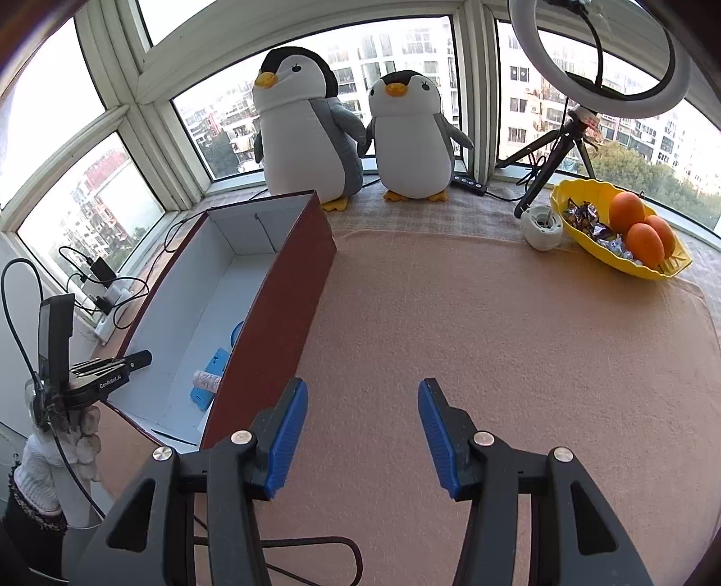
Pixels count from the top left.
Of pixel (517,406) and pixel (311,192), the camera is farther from pixel (311,192).
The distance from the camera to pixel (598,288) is 27.0 cm.
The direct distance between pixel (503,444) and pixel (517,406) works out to 19.3 cm.
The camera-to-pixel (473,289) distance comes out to 31.0 cm.
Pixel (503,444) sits 7.1 cm from the camera.
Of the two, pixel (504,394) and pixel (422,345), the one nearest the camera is pixel (504,394).
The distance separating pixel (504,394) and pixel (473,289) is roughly 13.0 cm.
